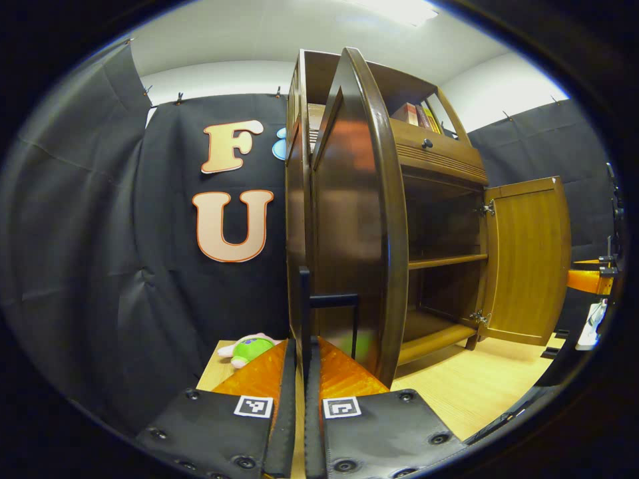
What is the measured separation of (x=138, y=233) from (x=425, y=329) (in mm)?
1077

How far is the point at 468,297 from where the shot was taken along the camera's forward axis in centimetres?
55.6

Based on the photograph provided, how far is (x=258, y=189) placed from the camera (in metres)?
0.790

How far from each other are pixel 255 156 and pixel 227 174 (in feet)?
0.477

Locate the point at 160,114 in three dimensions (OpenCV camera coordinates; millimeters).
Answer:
(-746, -706, 636)

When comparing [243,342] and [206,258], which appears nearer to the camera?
[243,342]

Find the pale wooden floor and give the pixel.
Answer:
(464,392)

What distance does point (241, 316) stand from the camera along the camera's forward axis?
765mm

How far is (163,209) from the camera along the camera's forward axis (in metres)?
0.658

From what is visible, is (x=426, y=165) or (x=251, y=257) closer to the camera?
(x=426, y=165)

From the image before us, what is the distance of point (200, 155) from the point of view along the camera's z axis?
72.2 cm

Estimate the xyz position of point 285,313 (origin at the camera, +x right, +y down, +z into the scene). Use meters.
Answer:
(-0.137, 0.346, 0.817)

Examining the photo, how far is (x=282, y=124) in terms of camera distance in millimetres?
848

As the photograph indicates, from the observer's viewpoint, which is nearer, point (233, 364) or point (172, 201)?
point (233, 364)

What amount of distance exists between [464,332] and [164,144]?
1.384m

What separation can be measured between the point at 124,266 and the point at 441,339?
103.7cm

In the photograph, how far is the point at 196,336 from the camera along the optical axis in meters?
0.682

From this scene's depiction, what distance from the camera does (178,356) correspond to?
0.595 metres
